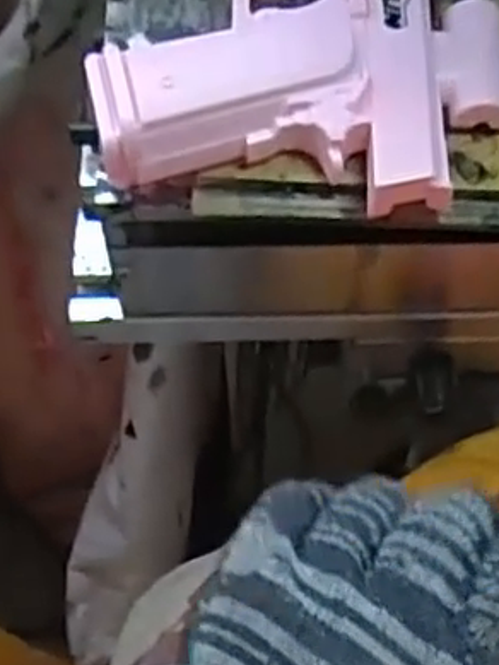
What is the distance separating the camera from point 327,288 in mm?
584

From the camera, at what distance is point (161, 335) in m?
0.393

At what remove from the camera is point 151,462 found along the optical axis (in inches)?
30.03

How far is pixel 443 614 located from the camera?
214 millimetres

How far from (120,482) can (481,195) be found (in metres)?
0.516

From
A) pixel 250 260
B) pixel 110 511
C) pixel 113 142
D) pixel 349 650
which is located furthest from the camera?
pixel 110 511

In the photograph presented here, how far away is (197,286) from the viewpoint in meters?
0.603

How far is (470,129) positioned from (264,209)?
70 mm

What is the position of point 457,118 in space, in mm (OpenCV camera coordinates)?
(64, -66, 319)

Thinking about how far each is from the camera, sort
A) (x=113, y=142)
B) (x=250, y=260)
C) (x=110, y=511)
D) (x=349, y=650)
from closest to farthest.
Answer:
1. (x=349, y=650)
2. (x=113, y=142)
3. (x=250, y=260)
4. (x=110, y=511)

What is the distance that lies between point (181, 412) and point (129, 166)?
18.25 inches

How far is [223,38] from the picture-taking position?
0.319 meters

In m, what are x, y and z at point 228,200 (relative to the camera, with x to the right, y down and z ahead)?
(-0.006, -0.040, 0.316)

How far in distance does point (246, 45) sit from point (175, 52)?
2.2cm

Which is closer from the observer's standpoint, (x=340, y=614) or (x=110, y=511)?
(x=340, y=614)

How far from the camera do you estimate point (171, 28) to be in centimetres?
36.5

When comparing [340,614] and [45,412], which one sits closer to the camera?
[340,614]

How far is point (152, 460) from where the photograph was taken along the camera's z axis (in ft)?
2.502

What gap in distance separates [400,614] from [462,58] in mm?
186

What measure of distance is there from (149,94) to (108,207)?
0.042 m

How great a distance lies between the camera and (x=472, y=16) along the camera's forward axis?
0.334 m

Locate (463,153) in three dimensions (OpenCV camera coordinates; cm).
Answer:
(6.7, -5.6, 32.0)

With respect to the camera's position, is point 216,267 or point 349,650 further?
point 216,267
